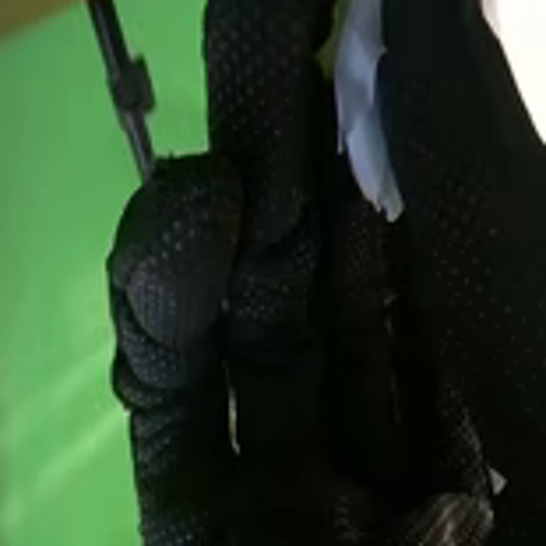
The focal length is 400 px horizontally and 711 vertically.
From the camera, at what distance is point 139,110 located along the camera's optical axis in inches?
15.80

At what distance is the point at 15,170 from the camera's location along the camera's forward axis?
1163mm

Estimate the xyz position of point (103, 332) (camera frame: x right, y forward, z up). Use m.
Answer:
(-0.508, 1.291, -0.101)

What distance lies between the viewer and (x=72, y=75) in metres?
1.192

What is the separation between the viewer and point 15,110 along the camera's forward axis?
1156mm

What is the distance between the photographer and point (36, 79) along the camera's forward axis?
1.167m

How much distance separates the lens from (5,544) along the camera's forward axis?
1229mm

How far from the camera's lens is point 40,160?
1.181m

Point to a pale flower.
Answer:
[364,114]

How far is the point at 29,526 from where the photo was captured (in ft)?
4.107
